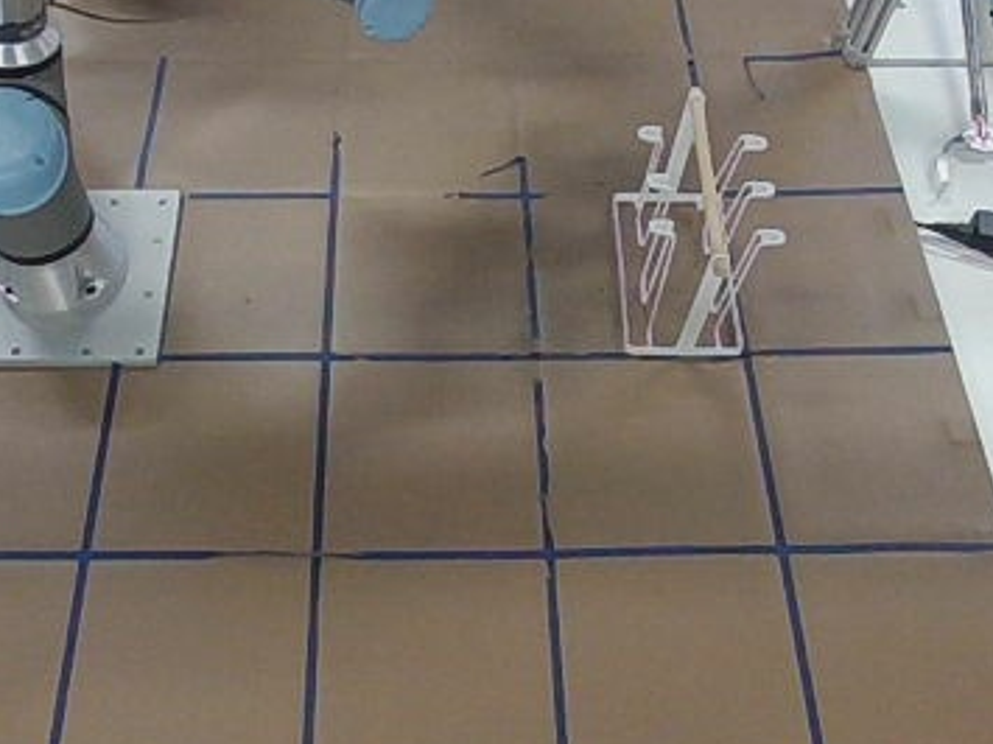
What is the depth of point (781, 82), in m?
1.389
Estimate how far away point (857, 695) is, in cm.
98.3
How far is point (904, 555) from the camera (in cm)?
105.5
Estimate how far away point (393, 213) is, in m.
1.282
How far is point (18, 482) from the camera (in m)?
1.104
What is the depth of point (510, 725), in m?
0.976
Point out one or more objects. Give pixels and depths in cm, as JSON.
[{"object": "white wire cup rack", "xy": [683, 264], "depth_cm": 123.2}, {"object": "wooden rack dowel", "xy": [714, 239], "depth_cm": 103.1}]
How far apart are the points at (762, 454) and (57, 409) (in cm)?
77.6
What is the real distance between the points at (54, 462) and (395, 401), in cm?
37.6
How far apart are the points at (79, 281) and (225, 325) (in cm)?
16.9
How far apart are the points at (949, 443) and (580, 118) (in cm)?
60.4
